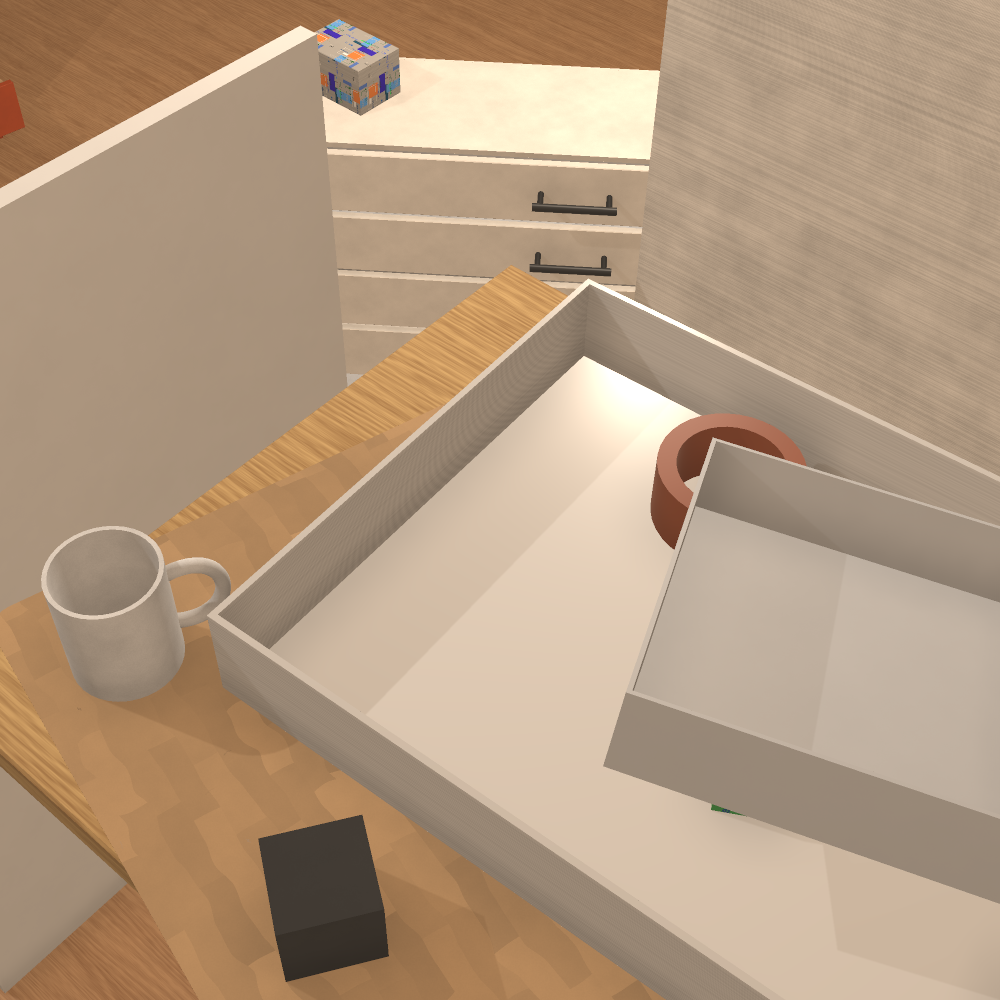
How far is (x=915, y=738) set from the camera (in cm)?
79.9

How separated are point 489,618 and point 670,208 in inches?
21.98

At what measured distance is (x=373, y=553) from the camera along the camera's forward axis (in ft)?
3.19

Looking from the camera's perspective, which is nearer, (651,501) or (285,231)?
(651,501)

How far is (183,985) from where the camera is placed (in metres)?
1.59

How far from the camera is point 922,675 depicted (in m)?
0.84

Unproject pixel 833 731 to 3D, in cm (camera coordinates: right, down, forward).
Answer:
(18.7, 12.9, 79.3)

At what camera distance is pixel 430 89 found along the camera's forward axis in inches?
75.00

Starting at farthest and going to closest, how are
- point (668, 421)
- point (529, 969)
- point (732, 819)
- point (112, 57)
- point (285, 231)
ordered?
point (112, 57)
point (285, 231)
point (668, 421)
point (732, 819)
point (529, 969)

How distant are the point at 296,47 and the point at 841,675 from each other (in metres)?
0.71

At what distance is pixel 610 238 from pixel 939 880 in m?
1.29

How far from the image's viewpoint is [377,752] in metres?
0.81

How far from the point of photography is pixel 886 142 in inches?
44.79

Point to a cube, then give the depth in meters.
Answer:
[324,897], 0.745 meters

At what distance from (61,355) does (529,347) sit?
1.319 ft

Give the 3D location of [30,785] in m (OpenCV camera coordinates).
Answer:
(-0.286, 0.174, 0.864)

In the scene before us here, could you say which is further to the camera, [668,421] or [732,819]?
[668,421]

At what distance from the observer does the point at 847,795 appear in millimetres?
709
